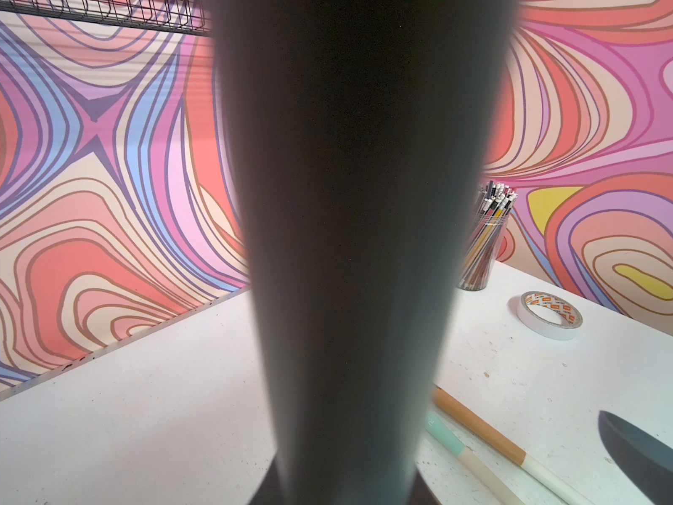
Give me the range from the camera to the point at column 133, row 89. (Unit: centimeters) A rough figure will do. 37
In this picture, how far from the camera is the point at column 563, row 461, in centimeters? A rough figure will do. 31
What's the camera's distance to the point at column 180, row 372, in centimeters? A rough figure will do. 39
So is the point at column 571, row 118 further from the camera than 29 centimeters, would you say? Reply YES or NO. YES
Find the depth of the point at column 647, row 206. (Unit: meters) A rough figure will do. 0.49
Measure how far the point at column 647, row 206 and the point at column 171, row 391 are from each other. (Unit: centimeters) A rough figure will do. 81
